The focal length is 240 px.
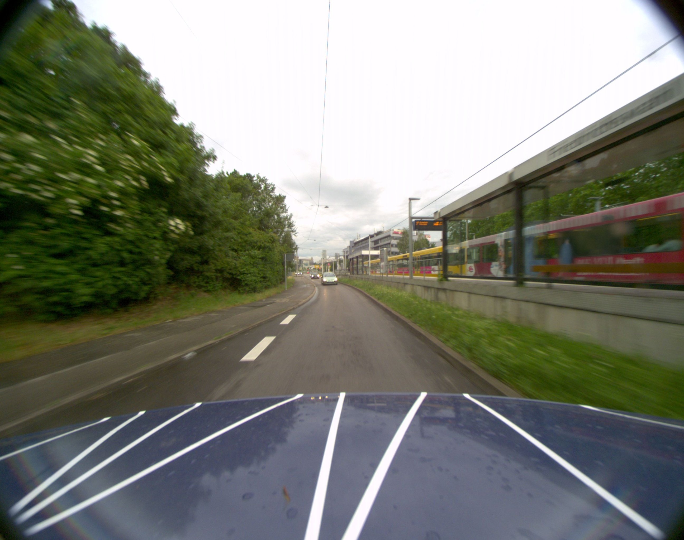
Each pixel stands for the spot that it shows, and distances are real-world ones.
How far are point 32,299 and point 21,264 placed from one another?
742mm

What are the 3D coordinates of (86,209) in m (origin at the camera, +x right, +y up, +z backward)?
(-5.30, 1.31, -4.95)

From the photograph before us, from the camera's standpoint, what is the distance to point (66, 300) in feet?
17.2

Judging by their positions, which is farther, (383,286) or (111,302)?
(383,286)

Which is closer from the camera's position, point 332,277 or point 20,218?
point 20,218

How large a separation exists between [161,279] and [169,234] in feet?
5.79

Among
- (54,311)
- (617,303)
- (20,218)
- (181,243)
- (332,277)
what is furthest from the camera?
(332,277)

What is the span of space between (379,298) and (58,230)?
10.0 metres

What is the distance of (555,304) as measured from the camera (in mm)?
4422

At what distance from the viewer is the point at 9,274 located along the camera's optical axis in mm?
4625

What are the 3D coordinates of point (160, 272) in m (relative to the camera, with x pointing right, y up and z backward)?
(-5.21, 0.00, -6.83)

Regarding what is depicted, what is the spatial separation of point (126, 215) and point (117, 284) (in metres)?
1.88

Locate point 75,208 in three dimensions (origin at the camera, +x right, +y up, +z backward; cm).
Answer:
(-504, 120, -452)

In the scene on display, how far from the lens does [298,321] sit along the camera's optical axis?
825 cm

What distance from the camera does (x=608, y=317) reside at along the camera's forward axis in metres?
3.58

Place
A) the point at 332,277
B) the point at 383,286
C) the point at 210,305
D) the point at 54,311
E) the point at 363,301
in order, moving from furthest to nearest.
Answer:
the point at 332,277 > the point at 383,286 > the point at 363,301 > the point at 210,305 > the point at 54,311

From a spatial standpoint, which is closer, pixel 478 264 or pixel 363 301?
pixel 363 301

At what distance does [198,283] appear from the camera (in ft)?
33.9

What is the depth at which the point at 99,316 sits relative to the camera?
20.9 feet

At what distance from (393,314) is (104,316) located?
26.8 ft

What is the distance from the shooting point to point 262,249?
46.3 feet

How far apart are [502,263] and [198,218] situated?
49.4 ft

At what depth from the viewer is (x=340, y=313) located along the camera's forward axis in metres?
9.51
